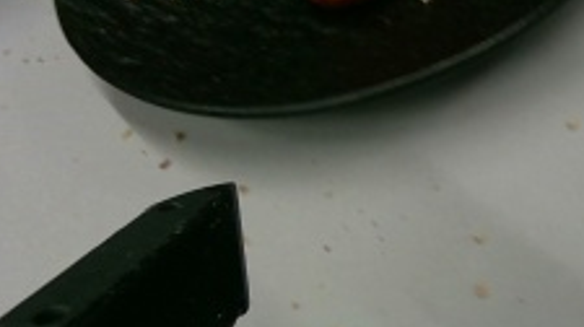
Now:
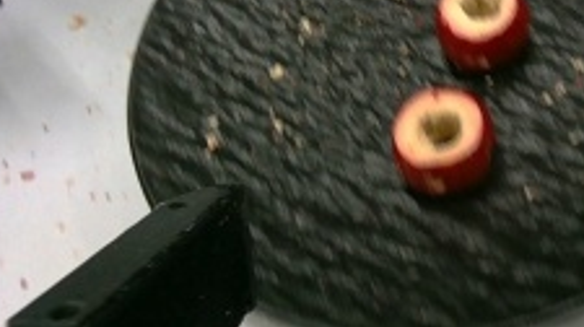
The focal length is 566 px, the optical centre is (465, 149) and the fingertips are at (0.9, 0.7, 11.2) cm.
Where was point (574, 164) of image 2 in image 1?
out of view
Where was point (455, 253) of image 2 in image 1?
[349, 48]
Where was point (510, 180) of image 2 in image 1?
out of view
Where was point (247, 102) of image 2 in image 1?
out of view
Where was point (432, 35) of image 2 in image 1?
out of view
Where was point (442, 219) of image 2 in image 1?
[341, 29]
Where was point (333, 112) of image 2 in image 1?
out of view
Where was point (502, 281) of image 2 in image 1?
[390, 60]
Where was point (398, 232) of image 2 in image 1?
[297, 41]
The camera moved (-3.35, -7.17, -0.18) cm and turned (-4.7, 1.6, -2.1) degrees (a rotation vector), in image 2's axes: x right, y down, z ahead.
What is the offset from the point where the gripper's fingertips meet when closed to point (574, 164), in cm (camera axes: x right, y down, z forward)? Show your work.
Same point in image 1: out of view, so can't triangulate
Estimated depth ≈ 16.8 cm
Right of the camera = (x − centre x) × depth ÷ focal length = (574 − 465) × 16.8 ÷ 566 = 3.2 cm
Down from the camera = (y − centre y) × depth ÷ focal length = (164 − 149) × 16.8 ÷ 566 = 0.4 cm
From the fingertips = (right, down, depth) − fingertips = (3.2, 0.4, 16.8) − (0.9, 0.7, 11.2) = (2.3, -0.3, 5.6) cm
Between the fingers? no
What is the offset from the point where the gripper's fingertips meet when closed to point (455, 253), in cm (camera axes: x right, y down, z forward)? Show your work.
Same point in image 1: (349, 48)
Lens distortion: small
Without the rotation = (349, 48) rotated by (4.7, -1.6, 2.1) degrees = (335, -6)
Parallax in y = -6 − 253 = -259 px
Pixels from centre = -6 − 149 = -155 px
Depth = (focal length × move down − pixels from centre × move ahead) ÷ parallax = (566 × (-7.17) − (-155) × (-0.18)) ÷ (-259) = (-4058.22 − 27.9) ÷ (-259) = -4086.12 ÷ (-259) = 15.8 cm
Right of the camera = (x − centre x) × depth ÷ focal length = (455 − 465) × 15.8 ÷ 566 = -0.3 cm
Down from the camera = (y − centre y) × depth ÷ focal length = (253 − 149) × 15.8 ÷ 566 = 2.9 cm
From the fingertips = (right, down, depth) − fingertips = (-0.3, 2.9, 15.8) − (0.9, 0.7, 11.2) = (-1.2, 2.2, 4.6) cm
Between the fingers? no
